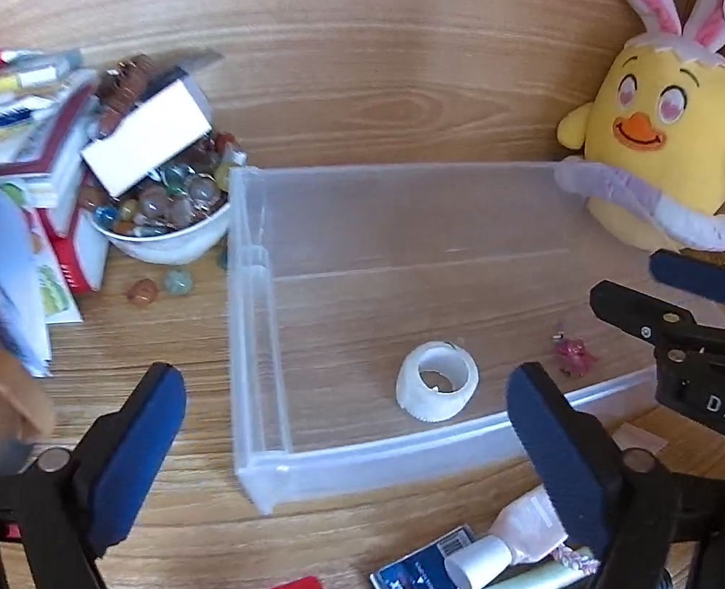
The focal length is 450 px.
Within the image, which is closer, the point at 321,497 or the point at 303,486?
the point at 303,486

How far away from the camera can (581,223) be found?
0.320 m

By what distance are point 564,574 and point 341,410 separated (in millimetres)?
143

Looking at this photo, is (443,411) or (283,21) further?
(283,21)

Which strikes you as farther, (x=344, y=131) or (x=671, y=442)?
(x=344, y=131)

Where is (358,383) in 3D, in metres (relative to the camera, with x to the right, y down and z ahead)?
(-0.002, 0.049, 0.240)

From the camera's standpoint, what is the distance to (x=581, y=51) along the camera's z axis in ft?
1.024

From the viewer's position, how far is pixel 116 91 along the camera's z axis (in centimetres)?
19.2

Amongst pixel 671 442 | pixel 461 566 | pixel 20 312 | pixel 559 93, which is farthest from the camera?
pixel 559 93

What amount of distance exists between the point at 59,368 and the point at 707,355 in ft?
1.037

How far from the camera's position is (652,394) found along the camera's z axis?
0.212 m

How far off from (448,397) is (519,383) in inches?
4.09

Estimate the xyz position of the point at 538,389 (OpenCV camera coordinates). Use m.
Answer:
(0.041, 0.023, 0.098)

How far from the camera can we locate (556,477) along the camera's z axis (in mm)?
84

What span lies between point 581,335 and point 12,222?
345 mm

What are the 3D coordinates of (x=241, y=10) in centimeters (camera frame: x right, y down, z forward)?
(-7.7, -18.0, 23.5)

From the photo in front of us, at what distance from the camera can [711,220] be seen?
24.3cm

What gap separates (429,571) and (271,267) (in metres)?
0.198

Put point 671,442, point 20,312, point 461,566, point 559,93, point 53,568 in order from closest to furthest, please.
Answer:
point 53,568, point 461,566, point 20,312, point 671,442, point 559,93

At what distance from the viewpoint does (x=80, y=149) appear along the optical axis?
0.209m

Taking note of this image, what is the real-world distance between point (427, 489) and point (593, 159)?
282mm

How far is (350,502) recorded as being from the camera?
199 millimetres

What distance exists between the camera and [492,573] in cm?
15.7
